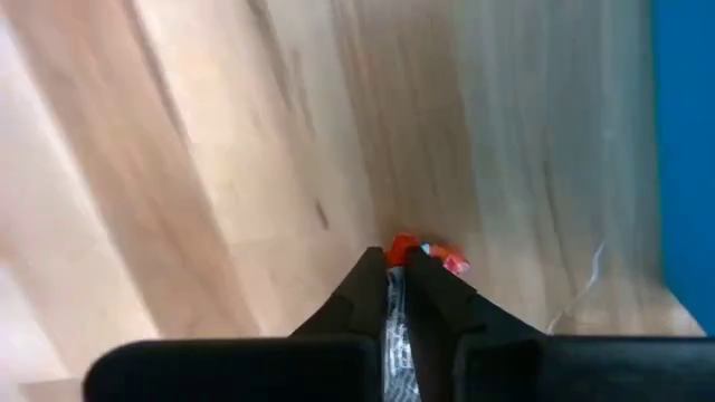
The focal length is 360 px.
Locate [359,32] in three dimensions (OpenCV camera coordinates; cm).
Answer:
(-0.2, -4.6, 9.8)

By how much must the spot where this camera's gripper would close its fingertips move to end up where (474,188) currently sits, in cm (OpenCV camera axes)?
(2.2, -2.2, 0.0)

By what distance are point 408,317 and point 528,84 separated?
0.070m

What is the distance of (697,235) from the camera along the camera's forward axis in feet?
0.318

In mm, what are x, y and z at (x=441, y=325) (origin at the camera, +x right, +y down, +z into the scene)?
(14, 23, 67)

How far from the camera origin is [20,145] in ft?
0.402

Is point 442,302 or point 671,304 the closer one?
point 442,302

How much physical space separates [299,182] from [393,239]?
0.035m

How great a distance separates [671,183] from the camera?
0.327ft

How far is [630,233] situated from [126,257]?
170 mm

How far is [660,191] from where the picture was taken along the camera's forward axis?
10.3 cm

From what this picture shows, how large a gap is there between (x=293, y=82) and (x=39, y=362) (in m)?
0.170

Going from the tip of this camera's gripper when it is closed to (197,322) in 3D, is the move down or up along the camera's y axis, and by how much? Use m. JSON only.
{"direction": "down", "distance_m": 0.028}

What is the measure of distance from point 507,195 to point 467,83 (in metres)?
0.036

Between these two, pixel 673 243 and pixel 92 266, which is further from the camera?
pixel 92 266

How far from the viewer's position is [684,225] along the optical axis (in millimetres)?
99

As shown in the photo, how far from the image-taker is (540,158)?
104 millimetres

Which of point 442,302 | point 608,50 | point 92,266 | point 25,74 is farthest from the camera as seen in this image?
point 92,266

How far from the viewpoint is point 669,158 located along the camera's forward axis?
0.321ft

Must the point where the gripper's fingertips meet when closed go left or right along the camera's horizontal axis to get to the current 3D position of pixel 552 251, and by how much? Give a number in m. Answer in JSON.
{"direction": "right", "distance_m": 0.048}

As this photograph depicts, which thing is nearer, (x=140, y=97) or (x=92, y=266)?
(x=140, y=97)

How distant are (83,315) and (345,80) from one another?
14.2 centimetres

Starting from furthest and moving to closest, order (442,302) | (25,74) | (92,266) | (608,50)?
(92,266)
(25,74)
(608,50)
(442,302)

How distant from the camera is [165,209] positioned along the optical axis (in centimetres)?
12.4

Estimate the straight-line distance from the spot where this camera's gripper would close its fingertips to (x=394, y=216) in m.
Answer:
0.015

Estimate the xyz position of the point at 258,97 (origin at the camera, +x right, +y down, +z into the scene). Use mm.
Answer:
(-32, -31, 107)

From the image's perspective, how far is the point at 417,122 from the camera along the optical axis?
0.344ft
